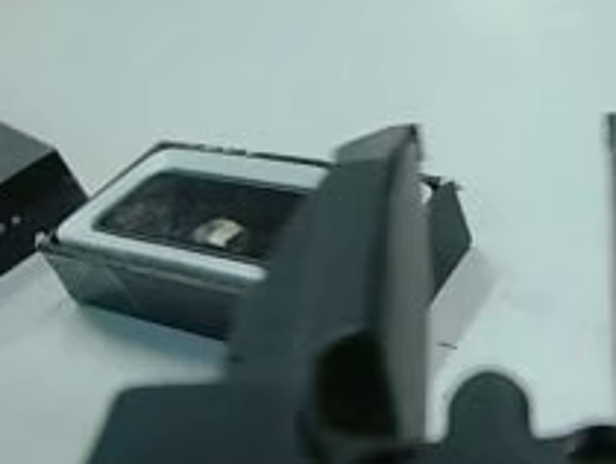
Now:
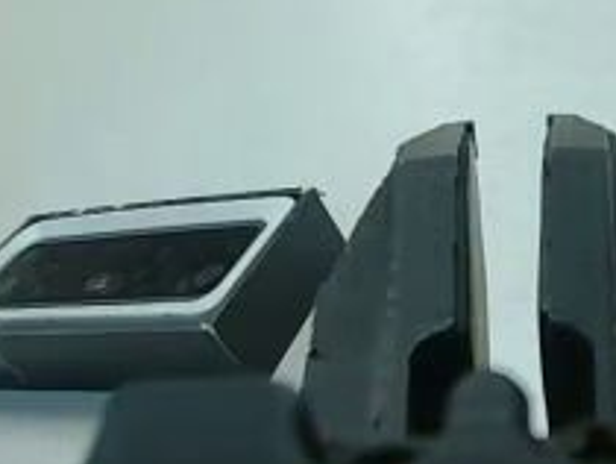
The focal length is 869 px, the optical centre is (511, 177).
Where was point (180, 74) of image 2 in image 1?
[306, 3]
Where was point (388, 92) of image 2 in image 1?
[522, 74]
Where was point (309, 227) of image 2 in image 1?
[442, 222]
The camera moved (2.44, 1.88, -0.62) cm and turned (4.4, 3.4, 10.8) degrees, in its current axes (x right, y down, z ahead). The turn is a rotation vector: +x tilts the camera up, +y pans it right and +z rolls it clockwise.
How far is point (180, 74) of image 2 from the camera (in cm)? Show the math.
Match in image 1: (306, 3)
Lens distortion: small
Corrected for the turn = (306, 3) rotated by (-4.4, -3.4, -10.8) degrees = (230, 115)
Shift in x = 230 - 180 = 50 px
Pixels from centre = 230 - 511 = -281 px
Depth = (focal length * move right - pixels from centre * move ahead) / shift = (869 * 2.44 - (-281) * (-0.62)) / 50 = (2120.36 - 174.22) / 50 = 1946.14 / 50 = 38.9 cm
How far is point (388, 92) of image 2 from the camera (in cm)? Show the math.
Match in image 1: (522, 74)
Lens distortion: small
Corrected for the turn = (522, 74) rotated by (-4.4, -3.4, -10.8) degrees = (458, 145)
Shift in x = 458 - 388 = 70 px
Pixels from centre = 458 - 511 = -53 px
Depth = (focal length * move right - pixels from centre * move ahead) / shift = (869 * 2.44 - (-53) * (-0.62)) / 70 = (2120.36 - 32.86) / 70 = 2087.5 / 70 = 29.8 cm
